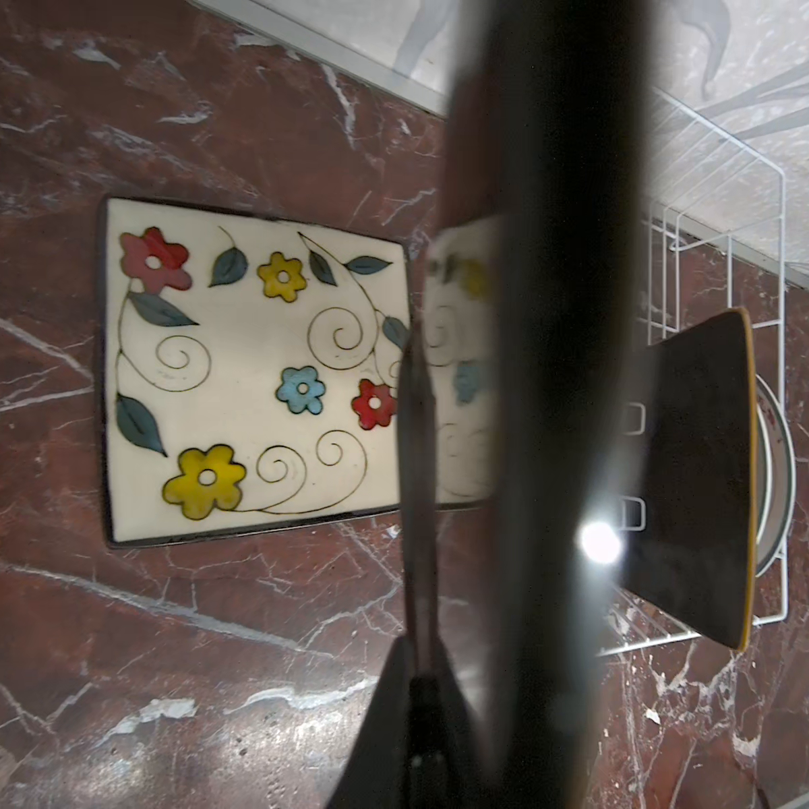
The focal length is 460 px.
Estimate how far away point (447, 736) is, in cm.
6.6
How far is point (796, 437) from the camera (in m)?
0.703
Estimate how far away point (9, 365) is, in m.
0.276
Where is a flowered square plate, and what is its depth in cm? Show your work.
Pixel: (257, 313)
Edges: (254, 217), (256, 530)
Size in the image = √((256 − 254)² + (530 − 217)²) = 313 px
Actual size ≈ 21.0 cm
Depth = focal length × actual size ÷ size in the image = 460 × 21.0 ÷ 313 = 30.9 cm
